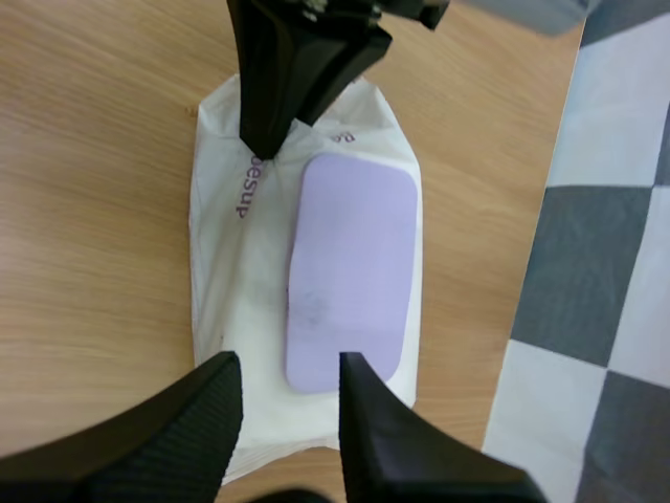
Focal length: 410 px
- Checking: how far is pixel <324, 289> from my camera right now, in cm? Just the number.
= 19.3
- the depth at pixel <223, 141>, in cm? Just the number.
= 21.7
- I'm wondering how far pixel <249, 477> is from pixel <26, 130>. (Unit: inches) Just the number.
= 9.4
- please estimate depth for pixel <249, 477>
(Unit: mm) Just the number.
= 267
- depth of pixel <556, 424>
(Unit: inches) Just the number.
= 13.4
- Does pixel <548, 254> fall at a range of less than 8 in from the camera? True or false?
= False.
